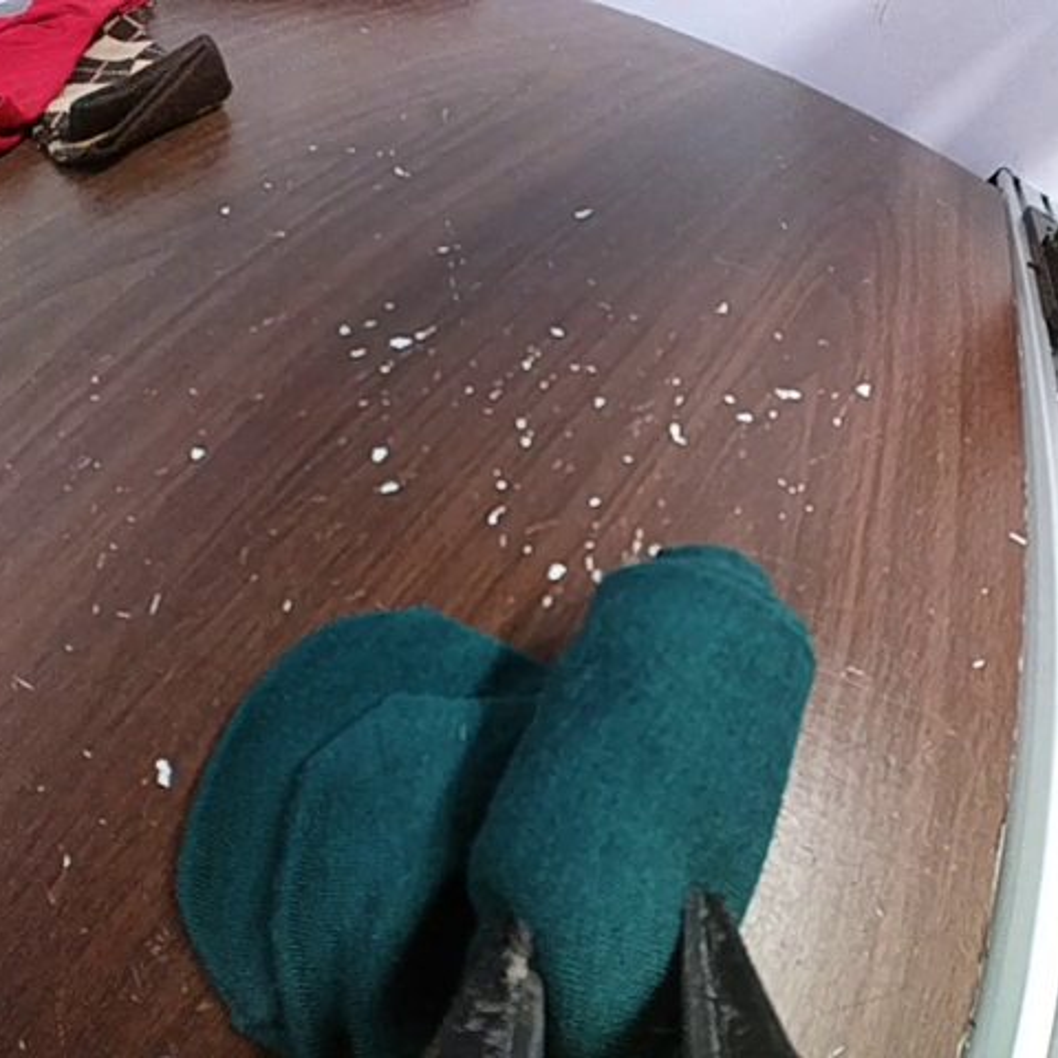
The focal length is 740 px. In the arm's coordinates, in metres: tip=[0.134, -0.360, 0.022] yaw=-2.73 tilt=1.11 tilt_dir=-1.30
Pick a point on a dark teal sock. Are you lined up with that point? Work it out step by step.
Dark teal sock: at (629, 750)
Going straight down, the gripper lands at: (611, 929)
Offset right in the picture ~ -0.004 m
Offset up in the picture ~ 0.019 m
Picture right, in the arm's axes = (cos(yaw), sin(yaw)) = (cos(-2.73), sin(-2.73)) = (-0.916, -0.400)
Picture up, in the arm's axes = (-sin(yaw), cos(yaw)) = (0.400, -0.916)
Move = offset right * picture right + offset up * picture up = -0.004 * (-0.916, -0.400) + 0.019 * (0.400, -0.916) = (0.011, -0.016) m
Goal = tip + move = (0.134, -0.360) + (0.011, -0.016) = (0.145, -0.376) m
Distance to move = sqrt(0.011**2 + (-0.016)**2) = 0.019 m
Lined up (within 0.02 m)? 0.019 < 0.02, so yes
